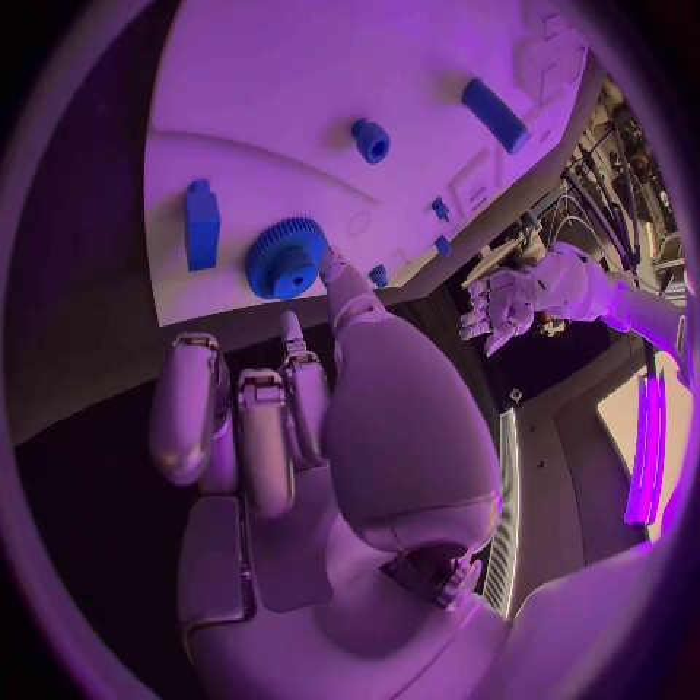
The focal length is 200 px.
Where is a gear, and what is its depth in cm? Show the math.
Pixel: (285, 258)
Opposite edges: (254, 292), (319, 227)
Size in pixels = √((319 - 254)² + (292 - 227)²) = 92 px
Real size ≈ 5.6 cm
Distance = focal length × real size / size in pixels = 200 × 5.6 / 92 = 12.2 cm
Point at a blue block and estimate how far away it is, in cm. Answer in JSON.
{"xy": [201, 222], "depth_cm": 5.4}
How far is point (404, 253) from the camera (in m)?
0.252
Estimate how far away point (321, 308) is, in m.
0.278
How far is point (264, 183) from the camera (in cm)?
8.1
